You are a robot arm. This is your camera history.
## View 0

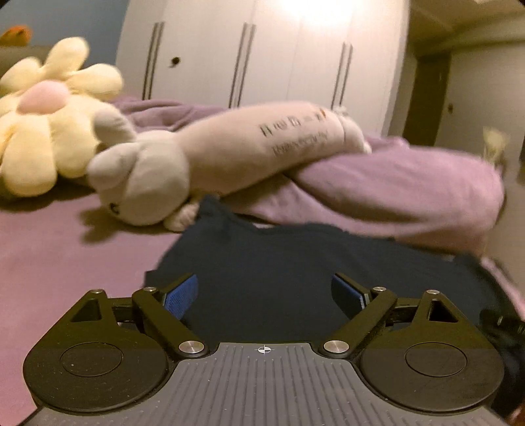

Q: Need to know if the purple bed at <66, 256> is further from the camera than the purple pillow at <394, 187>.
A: no
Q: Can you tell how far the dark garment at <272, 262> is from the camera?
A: approx. 30.2 cm
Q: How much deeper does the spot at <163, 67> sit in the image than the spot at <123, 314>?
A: approx. 157.1 cm
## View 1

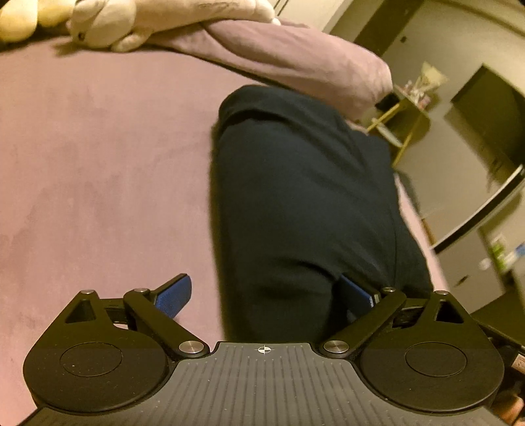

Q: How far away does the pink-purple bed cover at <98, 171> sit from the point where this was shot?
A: approx. 22.2 cm
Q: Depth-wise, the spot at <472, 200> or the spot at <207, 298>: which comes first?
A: the spot at <207, 298>
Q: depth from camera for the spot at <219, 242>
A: approx. 24.3 cm
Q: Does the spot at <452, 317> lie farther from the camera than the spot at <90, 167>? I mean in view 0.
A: no
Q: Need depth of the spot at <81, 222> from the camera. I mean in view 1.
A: approx. 18.1 cm
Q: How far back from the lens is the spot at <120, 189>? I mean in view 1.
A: approx. 22.2 cm
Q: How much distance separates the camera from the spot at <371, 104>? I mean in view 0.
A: approx. 173.2 cm
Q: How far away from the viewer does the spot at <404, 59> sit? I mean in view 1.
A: approx. 205.9 cm
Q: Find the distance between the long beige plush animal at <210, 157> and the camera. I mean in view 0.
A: approx. 39.4 cm
